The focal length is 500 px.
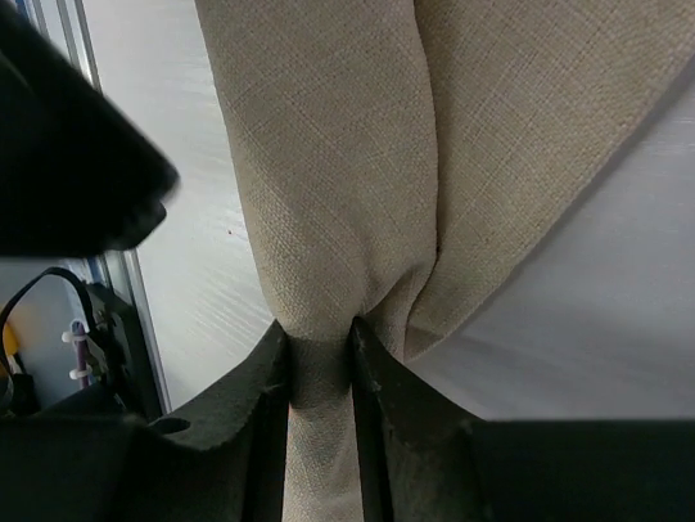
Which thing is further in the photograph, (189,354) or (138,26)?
(189,354)

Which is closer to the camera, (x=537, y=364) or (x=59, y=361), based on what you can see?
(x=537, y=364)

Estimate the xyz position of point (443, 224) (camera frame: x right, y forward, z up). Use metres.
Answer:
(0.024, 0.125, 0.009)

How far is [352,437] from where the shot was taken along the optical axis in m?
0.151

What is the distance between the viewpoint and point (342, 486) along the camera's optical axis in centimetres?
15.5

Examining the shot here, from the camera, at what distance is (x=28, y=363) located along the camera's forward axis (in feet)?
2.081

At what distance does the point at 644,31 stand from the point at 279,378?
0.098 m

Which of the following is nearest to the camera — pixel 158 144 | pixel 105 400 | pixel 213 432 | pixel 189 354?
pixel 213 432

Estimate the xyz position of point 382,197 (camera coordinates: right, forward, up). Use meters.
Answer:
(0.008, 0.120, 0.015)

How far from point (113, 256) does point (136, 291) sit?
0.089 feet

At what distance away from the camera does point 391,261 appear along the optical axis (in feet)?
0.417

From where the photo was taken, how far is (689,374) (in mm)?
99

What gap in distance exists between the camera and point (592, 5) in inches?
3.46

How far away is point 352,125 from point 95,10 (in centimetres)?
16.0

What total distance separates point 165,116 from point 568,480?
0.200 m

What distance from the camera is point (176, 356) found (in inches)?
11.11

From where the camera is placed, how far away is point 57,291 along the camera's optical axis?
0.408m
